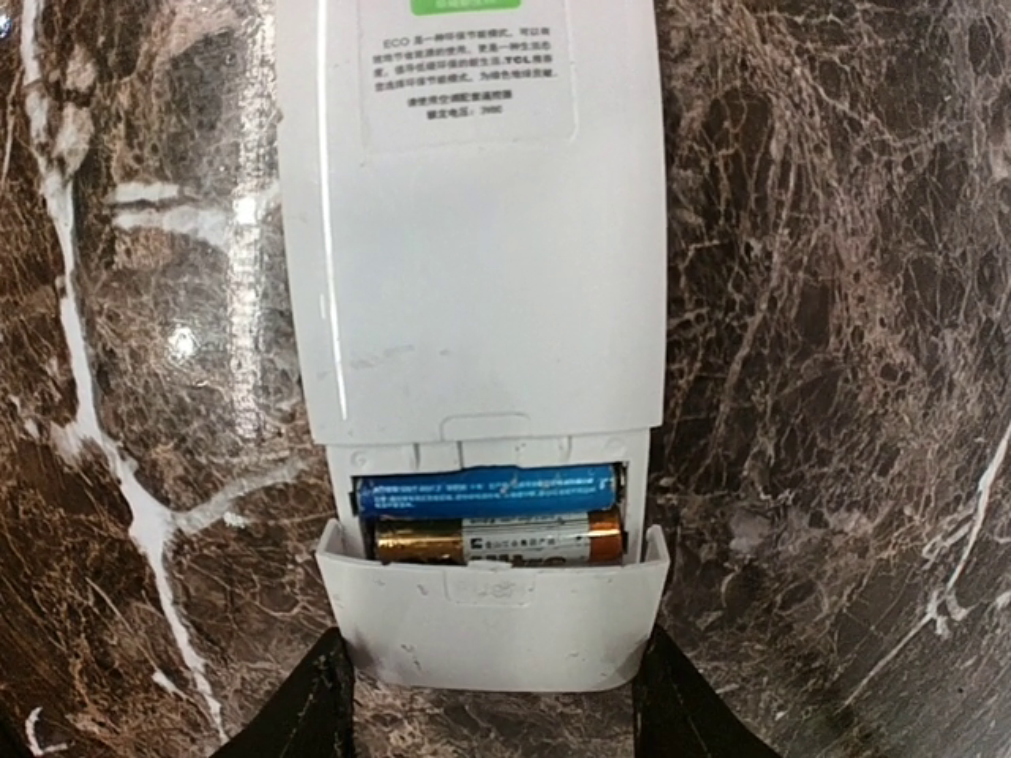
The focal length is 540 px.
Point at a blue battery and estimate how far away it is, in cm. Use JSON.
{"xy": [493, 490], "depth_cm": 8.4}
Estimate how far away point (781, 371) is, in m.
0.095
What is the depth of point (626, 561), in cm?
8.8
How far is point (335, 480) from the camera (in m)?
0.084
